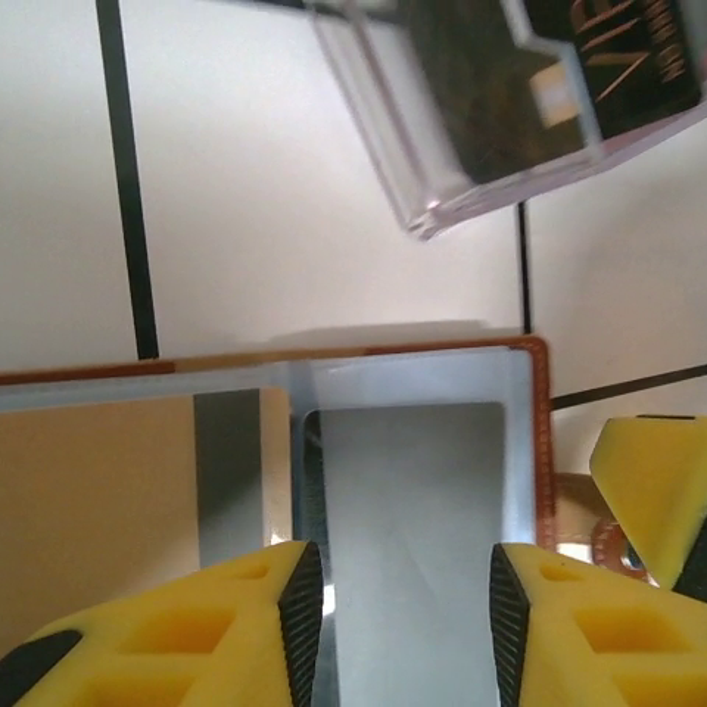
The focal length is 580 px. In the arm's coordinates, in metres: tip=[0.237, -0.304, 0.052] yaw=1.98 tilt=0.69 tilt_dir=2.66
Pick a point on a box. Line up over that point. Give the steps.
Box: at (416, 162)
Where the gripper would land: (315, 510)
Gap right in the image ≈ 0.031 m
Gap up in the image ≈ 0.079 m
Image right, in the arm's axes = (cos(yaw), sin(yaw)) = (cos(1.98), sin(1.98)) = (-0.398, 0.917)
Image up, in the arm's axes = (-sin(yaw), cos(yaw)) = (-0.917, -0.398)
Move = gap right × image right + gap up × image up = 0.031 × (-0.398, 0.917) + 0.079 × (-0.917, -0.398) = (-0.085, -0.003) m
Target = tip + move = (0.237, -0.304) + (-0.085, -0.003) = (0.152, -0.307) m
Distance to move = √((-0.085)² + (-0.003)²) = 0.085 m
Lined up before moving (within 0.02 m)? 0.085 ≥ 0.02, so no
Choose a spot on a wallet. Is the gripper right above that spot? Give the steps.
Wallet: at (536, 442)
Where the gripper would land: (315, 510)
Gap right in the image ≈ 0.065 m
Gap up in the image ≈ 0.007 m
Image right, in the arm's axes = (cos(yaw), sin(yaw)) = (cos(1.98), sin(1.98)) = (-0.398, 0.917)
Image up, in the arm's axes = (-sin(yaw), cos(yaw)) = (-0.917, -0.398)
Move = gap right × image right + gap up × image up = 0.065 × (-0.398, 0.917) + 0.007 × (-0.917, -0.398) = (-0.032, 0.057) m
Target = tip + move = (0.237, -0.304) + (-0.032, 0.057) = (0.205, -0.247) m
Distance to move = √((-0.032)² + 0.057²) = 0.065 m
Lined up (within 0.02 m)? 0.065 ≥ 0.02, so no
